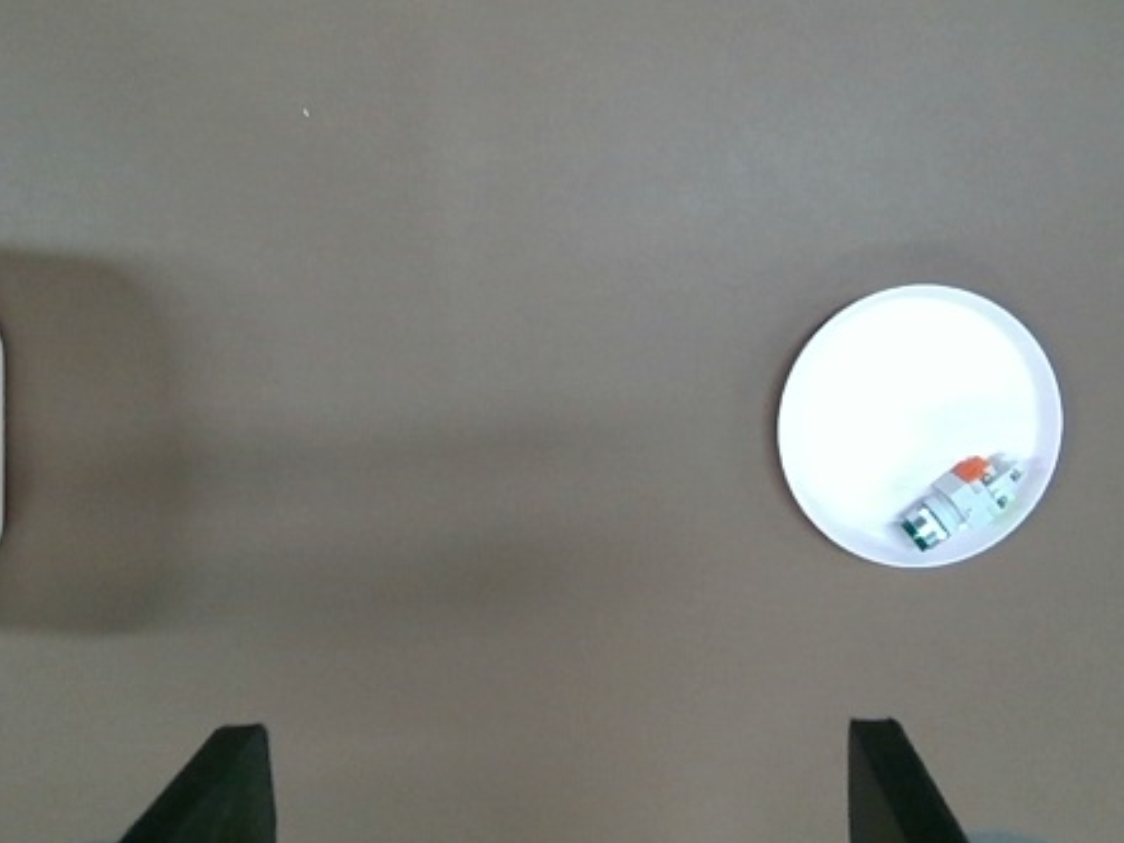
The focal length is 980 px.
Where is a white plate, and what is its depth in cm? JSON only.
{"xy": [920, 380], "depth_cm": 64.1}
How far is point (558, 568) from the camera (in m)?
0.655
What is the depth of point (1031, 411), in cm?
64.3
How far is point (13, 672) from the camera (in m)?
0.660
